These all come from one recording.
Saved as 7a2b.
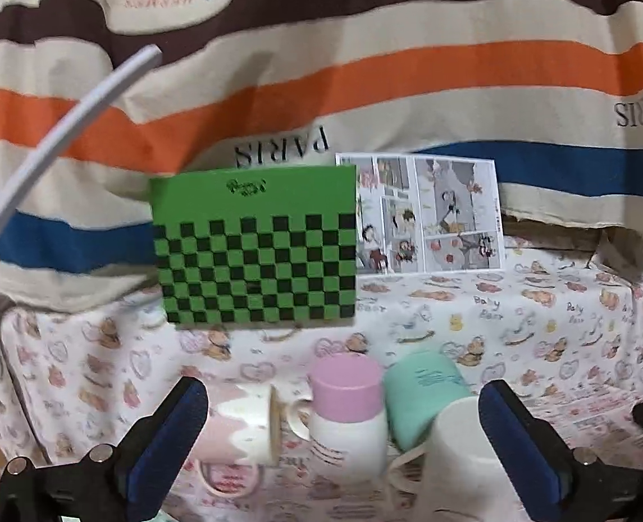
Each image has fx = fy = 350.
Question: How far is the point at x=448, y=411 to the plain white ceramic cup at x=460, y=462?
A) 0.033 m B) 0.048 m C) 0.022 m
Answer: B) 0.048 m

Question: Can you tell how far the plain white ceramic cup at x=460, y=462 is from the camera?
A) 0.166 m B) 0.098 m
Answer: A) 0.166 m

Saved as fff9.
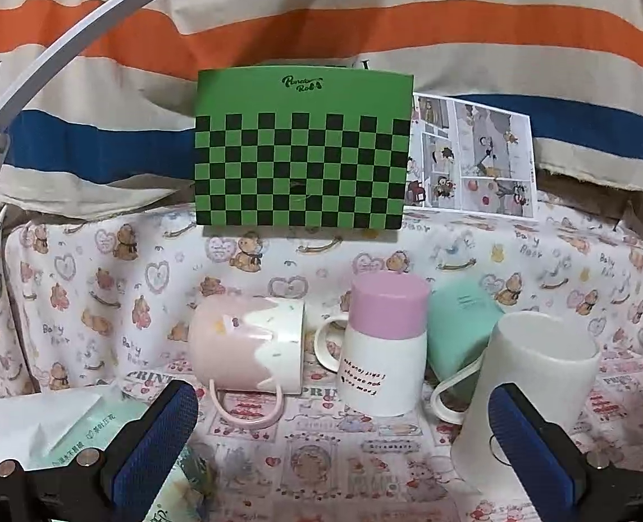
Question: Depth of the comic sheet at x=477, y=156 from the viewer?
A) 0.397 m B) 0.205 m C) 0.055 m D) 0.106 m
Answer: A) 0.397 m

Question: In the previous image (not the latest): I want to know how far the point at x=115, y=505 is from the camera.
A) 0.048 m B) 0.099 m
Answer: A) 0.048 m

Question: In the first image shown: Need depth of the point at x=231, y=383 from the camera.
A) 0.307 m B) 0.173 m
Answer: A) 0.307 m

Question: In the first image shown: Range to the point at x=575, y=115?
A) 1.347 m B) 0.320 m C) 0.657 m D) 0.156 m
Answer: B) 0.320 m

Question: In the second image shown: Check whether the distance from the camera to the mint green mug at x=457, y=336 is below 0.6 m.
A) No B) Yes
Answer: B) Yes

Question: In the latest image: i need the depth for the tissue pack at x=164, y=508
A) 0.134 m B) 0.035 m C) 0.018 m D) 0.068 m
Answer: A) 0.134 m

